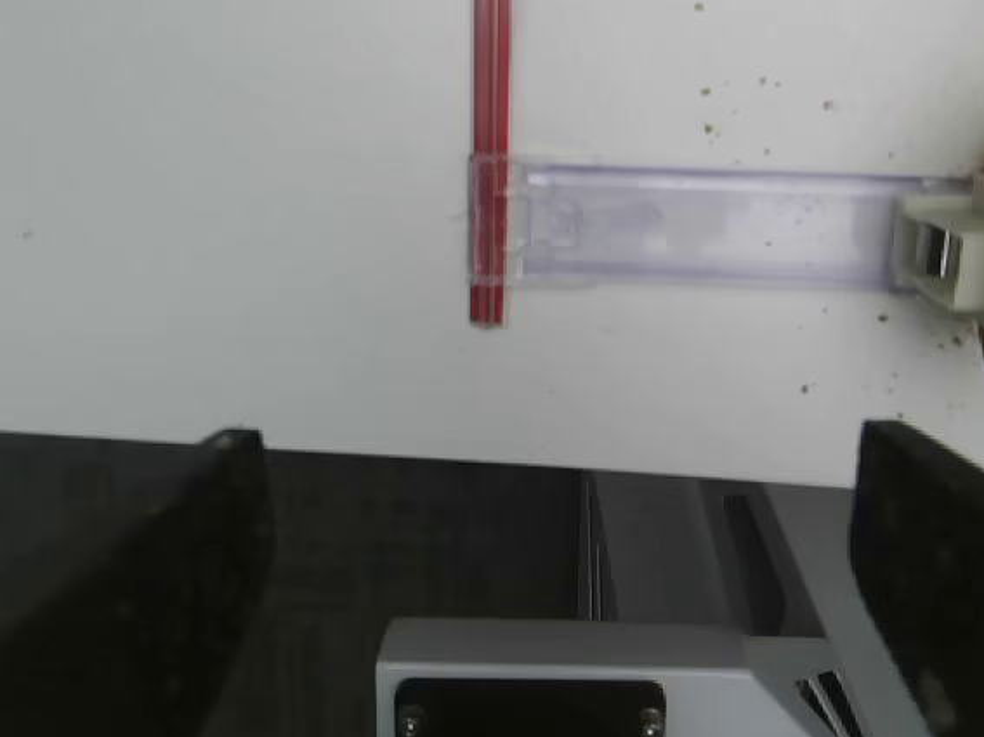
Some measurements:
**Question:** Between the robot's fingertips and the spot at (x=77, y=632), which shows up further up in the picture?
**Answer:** In the picture, the robot's fingertips appear further up.

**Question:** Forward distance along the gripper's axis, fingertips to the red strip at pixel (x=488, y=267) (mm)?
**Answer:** In the pointing direction, the distance still to close between the jaws and the red strip at pixel (x=488, y=267) is 139 mm.

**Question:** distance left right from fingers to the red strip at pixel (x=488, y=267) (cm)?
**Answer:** The sideways correction needed to align the end effector with the red strip at pixel (x=488, y=267) is 2.0 cm to the left.

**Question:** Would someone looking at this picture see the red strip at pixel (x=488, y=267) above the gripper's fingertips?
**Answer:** Yes.

